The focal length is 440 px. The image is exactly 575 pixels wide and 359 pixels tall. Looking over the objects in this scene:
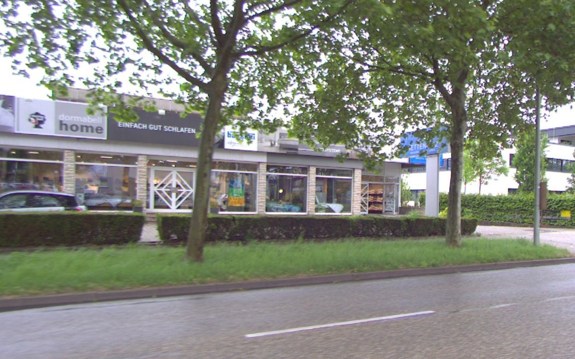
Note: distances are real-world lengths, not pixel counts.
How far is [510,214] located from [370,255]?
22.7 m

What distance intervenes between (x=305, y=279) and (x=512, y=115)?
941 cm

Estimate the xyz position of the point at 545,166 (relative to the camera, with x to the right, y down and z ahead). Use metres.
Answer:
(27.22, -1.34, 44.40)

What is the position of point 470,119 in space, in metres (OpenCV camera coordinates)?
(6.67, -2.12, 15.70)

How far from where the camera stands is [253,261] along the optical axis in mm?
9683

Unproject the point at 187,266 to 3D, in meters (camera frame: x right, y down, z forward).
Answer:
(-1.95, 1.67, 8.98)

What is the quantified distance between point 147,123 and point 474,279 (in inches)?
682

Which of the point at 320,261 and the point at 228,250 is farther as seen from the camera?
the point at 228,250

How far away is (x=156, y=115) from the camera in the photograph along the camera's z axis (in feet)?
72.8

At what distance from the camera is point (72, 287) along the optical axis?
7.82 metres

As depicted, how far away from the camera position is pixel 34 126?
20246mm

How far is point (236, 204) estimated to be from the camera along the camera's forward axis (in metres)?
27.6

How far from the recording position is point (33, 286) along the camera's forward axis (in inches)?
305

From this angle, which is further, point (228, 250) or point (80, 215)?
point (80, 215)

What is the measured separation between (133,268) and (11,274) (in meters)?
1.90

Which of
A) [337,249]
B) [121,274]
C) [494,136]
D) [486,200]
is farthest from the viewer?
[486,200]

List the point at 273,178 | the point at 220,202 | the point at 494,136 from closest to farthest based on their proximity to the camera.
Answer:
the point at 494,136 < the point at 220,202 < the point at 273,178

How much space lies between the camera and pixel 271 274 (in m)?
9.09

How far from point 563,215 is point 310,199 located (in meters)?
15.5

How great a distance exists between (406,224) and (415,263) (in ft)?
24.7

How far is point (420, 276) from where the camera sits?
31.5ft

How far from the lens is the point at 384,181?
31066mm

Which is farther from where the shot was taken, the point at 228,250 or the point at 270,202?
the point at 270,202
